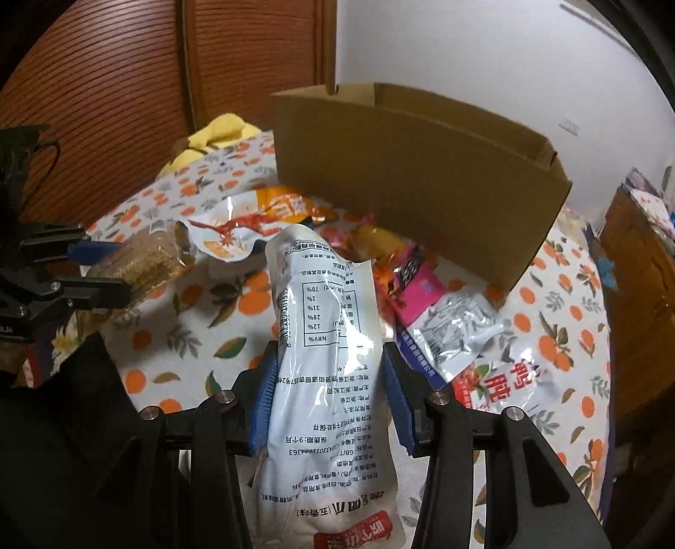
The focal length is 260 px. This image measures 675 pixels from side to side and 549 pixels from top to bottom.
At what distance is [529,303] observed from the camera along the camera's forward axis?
0.659 feet

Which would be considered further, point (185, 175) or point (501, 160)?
point (185, 175)

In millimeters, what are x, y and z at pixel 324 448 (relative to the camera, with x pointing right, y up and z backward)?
(-4, -59, -75)

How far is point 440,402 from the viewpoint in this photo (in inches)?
2.70

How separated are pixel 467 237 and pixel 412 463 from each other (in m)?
0.180

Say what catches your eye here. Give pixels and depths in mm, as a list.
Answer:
- white pouch (325, 359): 91 mm

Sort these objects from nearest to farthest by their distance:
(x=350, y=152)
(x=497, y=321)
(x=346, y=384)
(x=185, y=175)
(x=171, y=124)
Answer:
(x=346, y=384) < (x=497, y=321) < (x=350, y=152) < (x=185, y=175) < (x=171, y=124)

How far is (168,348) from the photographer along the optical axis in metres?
0.162

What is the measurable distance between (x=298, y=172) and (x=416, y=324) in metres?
0.217

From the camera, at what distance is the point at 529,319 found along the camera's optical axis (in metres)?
0.189

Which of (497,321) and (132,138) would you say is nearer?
(497,321)

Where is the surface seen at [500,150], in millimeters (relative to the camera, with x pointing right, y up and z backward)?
(113, 86, -142)

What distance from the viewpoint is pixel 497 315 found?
0.173 m

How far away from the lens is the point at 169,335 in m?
0.170

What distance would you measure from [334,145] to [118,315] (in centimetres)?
22.9

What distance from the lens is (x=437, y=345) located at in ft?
0.532

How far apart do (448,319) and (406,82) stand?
2.125 meters

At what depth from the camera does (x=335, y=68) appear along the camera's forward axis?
1759 mm
